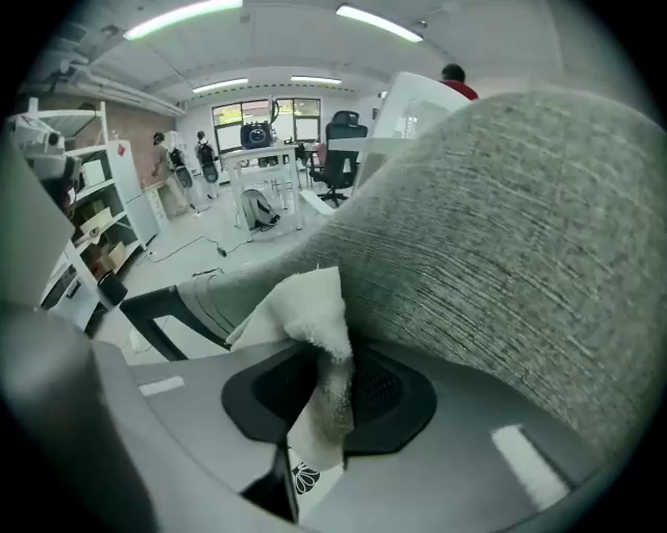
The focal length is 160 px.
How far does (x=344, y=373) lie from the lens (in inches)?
3.46

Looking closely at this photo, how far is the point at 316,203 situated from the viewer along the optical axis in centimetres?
49.5

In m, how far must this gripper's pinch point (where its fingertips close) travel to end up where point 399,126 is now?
0.36

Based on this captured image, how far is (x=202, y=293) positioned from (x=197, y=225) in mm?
2488

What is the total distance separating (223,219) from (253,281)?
2340 millimetres

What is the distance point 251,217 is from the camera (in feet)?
4.90

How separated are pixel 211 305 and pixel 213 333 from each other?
0.231ft

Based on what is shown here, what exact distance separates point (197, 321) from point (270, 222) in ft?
5.38

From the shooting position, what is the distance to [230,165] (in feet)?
3.18

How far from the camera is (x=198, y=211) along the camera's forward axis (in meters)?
2.17

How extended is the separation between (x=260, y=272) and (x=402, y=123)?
34.9cm

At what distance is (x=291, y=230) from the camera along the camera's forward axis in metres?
1.55

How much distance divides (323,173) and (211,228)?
1552 millimetres

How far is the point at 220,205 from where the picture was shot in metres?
2.41

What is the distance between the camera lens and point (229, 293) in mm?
136

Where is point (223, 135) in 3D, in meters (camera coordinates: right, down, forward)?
(-3.527, -4.005, 3.621)

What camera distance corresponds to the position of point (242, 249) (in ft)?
4.27

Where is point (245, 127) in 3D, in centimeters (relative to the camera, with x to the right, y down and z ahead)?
(-72.3, -109.2, 95.7)

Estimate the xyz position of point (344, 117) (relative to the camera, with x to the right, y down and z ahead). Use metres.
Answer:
(0.103, -1.403, 1.220)
